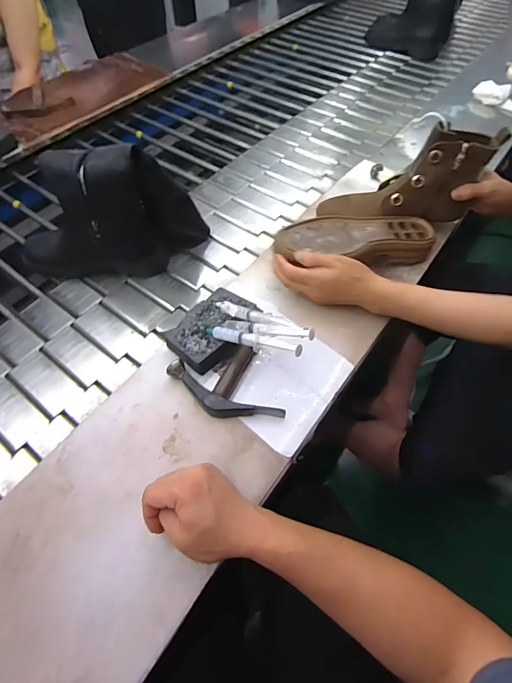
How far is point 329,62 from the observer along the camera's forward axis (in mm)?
1353

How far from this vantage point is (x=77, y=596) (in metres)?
0.403

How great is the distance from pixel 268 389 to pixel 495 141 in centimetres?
52.2

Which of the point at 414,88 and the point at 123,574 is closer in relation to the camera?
the point at 123,574

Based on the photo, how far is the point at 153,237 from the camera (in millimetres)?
693

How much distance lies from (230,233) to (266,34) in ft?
3.831

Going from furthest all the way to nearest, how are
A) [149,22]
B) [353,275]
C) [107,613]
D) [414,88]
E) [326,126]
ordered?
[149,22] → [414,88] → [326,126] → [353,275] → [107,613]

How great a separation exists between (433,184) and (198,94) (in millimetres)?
949

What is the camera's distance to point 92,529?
434mm

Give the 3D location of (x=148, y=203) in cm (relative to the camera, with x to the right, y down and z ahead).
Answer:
(-18.2, -23.5, 63.6)

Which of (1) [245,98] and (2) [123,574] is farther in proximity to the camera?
(1) [245,98]

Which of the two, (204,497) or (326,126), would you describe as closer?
(204,497)

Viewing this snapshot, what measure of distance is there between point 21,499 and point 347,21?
2.005m

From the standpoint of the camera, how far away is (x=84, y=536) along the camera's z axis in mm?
431

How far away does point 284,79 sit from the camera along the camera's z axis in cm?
132.2

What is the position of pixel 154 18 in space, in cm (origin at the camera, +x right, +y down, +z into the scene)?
(-41.8, -132.5, 153.4)

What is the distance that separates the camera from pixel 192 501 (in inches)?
14.63

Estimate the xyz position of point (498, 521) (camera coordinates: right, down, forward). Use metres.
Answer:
(0.674, 0.500, 1.040)

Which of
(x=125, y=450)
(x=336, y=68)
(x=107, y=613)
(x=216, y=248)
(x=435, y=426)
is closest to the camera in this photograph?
(x=107, y=613)

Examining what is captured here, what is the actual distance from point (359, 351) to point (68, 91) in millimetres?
1081

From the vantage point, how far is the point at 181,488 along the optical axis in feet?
1.225

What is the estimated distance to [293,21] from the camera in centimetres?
149.2

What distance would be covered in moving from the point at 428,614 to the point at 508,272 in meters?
0.831
